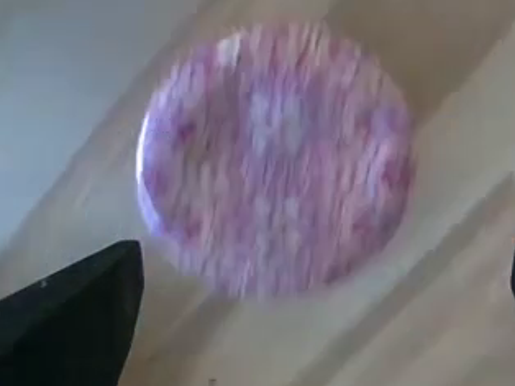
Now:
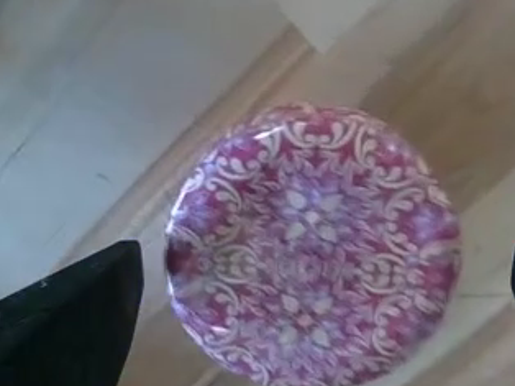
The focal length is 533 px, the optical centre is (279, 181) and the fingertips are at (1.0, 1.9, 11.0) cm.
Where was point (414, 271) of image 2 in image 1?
[374, 168]
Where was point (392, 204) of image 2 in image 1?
[349, 103]
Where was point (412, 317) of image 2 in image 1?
[377, 211]
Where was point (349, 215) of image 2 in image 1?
[311, 116]
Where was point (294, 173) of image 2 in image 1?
[255, 78]
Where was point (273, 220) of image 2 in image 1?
[239, 128]
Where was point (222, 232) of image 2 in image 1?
[192, 143]
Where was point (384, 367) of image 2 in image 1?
[354, 259]
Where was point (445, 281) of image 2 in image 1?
[404, 177]
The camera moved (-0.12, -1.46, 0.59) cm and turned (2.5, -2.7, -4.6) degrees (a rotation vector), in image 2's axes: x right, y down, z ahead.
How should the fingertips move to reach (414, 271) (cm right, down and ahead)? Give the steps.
In image 1: (374, 168)
Lens distortion: small
Corrected for the turn = (374, 168) rotated by (-2.5, 2.7, 4.6) degrees = (400, 200)
Disparity in y = 200 − 271 = -71 px
Pixels from centre = 200 − 181 = 19 px
Depth = (focal length × move down − pixels from centre × move ahead) / disparity = (533 × (-1.46) − 19 × 0.59) / (-71) = (-778.18 − 11.21) / (-71) = -789.39 / (-71) = 11.1 cm
Right of the camera = (x − centre x) × depth / focal length = (414 − 279) × 11.1 / 533 = 2.8 cm
Down from the camera = (y − centre y) × depth / focal length = (271 − 181) × 11.1 / 533 = 1.9 cm
From the fingertips = (right, down, depth) − fingertips = (2.8, 1.9, 11.1) − (1.0, 1.9, 11.0) = (1.8, 0.0, 0.1) cm
Would the fingertips close on that exact spot? yes
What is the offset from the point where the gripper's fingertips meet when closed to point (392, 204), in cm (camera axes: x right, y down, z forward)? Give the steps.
In image 1: (349, 103)
Lens distortion: small
Corrected for the turn = (349, 103) rotated by (-2.5, 2.7, 4.6) degrees = (379, 133)
Disparity in y = 133 − 204 = -71 px
Pixels from centre = 133 − 181 = -48 px
Depth = (focal length × move down − pixels from centre × move ahead) / disparity = (533 × (-1.46) − (-48) × 0.59) / (-71) = (-778.18 − (-28.32)) / (-71) = -749.86 / (-71) = 10.6 cm
Right of the camera = (x − centre x) × depth / focal length = (392 − 279) × 10.6 / 533 = 2.2 cm
Down from the camera = (y − centre y) × depth / focal length = (204 − 181) × 10.6 / 533 = 0.5 cm
From the fingertips = (right, down, depth) − fingertips = (2.2, 0.5, 10.6) − (1.0, 1.9, 11.0) = (1.2, -1.4, -0.4) cm
Would the fingertips close on that exact spot? maybe
